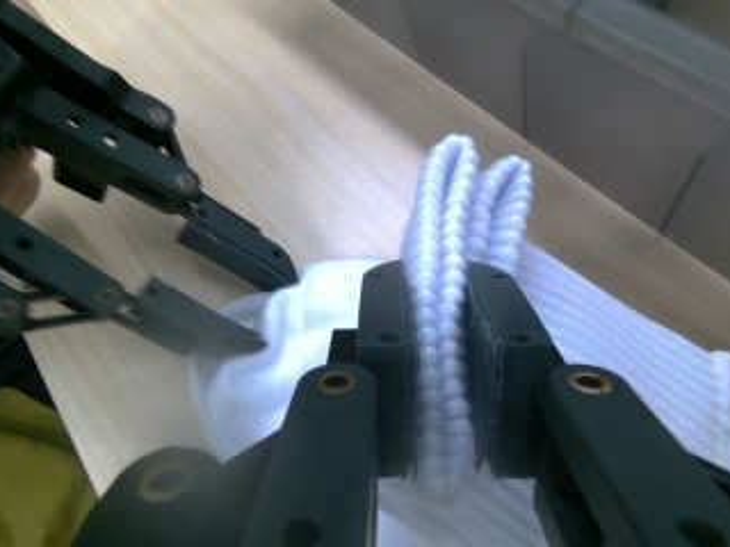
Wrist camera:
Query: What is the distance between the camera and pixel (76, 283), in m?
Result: 0.135 meters.
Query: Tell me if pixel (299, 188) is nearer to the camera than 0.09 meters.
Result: Nope.
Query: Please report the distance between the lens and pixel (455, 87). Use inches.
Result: 7.9 inches.
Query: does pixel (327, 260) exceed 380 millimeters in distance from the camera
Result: Nope.
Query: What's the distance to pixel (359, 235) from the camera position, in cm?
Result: 19.0 centimeters.
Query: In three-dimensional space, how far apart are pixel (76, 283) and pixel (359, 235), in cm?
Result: 9.4 centimeters.
